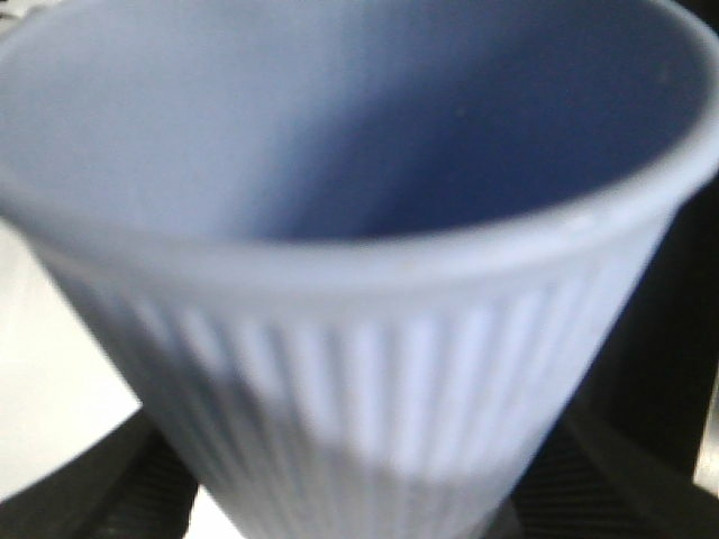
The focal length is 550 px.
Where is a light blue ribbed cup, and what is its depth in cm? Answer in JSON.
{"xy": [353, 233], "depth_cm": 12.5}
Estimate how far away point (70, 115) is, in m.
0.08
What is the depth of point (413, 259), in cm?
3.8
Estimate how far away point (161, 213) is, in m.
0.09
